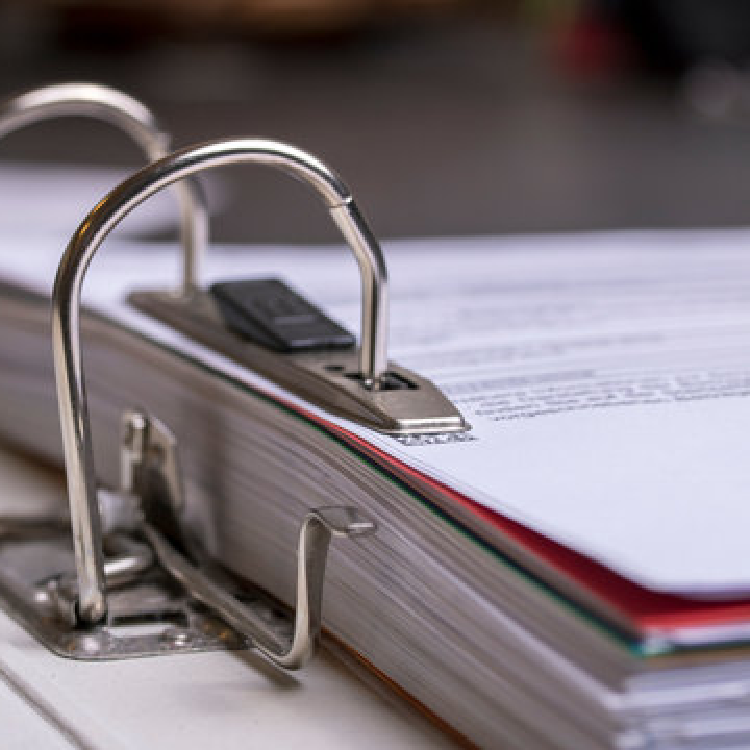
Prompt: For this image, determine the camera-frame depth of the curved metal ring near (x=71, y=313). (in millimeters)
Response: roughly 440 mm

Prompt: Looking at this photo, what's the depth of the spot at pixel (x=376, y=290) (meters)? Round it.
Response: roughly 0.44 m

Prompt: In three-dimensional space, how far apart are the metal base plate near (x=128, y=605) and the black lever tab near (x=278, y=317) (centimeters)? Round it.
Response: roughly 6 cm

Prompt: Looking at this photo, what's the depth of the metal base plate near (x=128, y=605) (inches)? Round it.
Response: roughly 18 in

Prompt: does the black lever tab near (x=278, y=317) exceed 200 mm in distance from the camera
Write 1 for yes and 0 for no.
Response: 1

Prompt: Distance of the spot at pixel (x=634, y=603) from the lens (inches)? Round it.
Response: roughly 14 in

